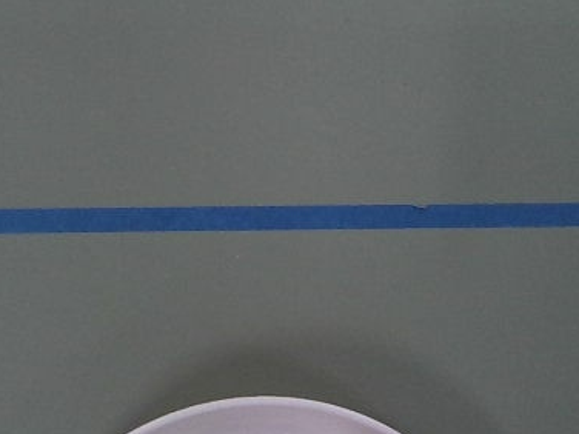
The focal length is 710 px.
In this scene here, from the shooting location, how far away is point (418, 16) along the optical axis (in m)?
0.300

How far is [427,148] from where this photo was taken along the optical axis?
0.301m

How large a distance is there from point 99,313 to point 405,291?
0.416 feet

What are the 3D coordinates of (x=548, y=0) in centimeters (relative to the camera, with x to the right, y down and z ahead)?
(10.9, -9.1, 30.5)

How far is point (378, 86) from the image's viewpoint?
29.9 cm

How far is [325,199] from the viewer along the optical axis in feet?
0.975

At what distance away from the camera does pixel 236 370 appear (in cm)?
29.4

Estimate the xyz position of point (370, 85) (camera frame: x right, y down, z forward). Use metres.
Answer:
(0.033, -0.055, 0.299)

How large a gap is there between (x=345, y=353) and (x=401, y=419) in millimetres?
36

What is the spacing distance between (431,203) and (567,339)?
0.081 m

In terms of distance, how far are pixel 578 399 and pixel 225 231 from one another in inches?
6.48

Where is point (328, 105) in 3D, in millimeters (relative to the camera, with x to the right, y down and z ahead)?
(16, -46, 297)

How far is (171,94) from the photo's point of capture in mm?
292

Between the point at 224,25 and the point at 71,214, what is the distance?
100mm

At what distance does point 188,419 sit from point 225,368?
34mm

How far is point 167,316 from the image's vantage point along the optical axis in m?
0.292

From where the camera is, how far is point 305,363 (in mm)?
296

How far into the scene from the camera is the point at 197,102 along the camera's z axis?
11.53 inches
